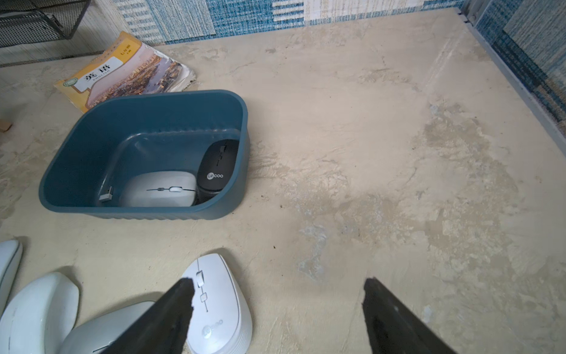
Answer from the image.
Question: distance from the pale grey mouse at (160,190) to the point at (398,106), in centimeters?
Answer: They're about 36.3 cm apart.

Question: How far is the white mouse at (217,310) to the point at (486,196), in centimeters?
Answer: Looks like 32.3 cm.

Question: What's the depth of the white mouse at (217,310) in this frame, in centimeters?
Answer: The camera is 19.4 cm from the white mouse at (217,310).

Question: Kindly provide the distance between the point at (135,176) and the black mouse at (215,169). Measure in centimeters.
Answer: Around 12.4 cm, point to point.

